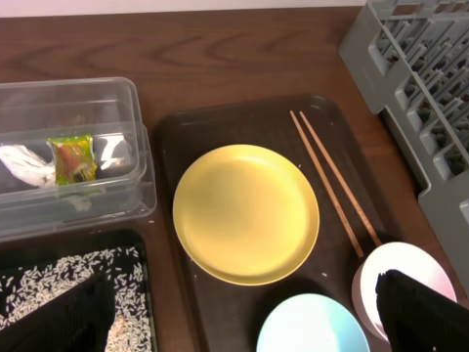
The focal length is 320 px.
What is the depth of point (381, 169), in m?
0.486
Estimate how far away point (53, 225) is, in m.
0.354
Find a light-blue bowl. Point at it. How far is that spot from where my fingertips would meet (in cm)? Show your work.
Where the fingertips would meet: at (239, 288), depth ≈ 9.5 cm
Light-blue bowl: at (311, 326), depth ≈ 35.3 cm
Ahead = object depth − fingertip depth = 35.3 − 9.5 = 25.8 cm
Right of the fingertips ≈ 7.7 cm
Down from the fingertips ≈ 13.3 cm
Straight-line distance = √(ahead² + right² + down²) = √(25.8² + 7.7² + 13.3²) = 30.0 cm
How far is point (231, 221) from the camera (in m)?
0.404
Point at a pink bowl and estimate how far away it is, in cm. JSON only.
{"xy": [398, 255], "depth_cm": 38.6}
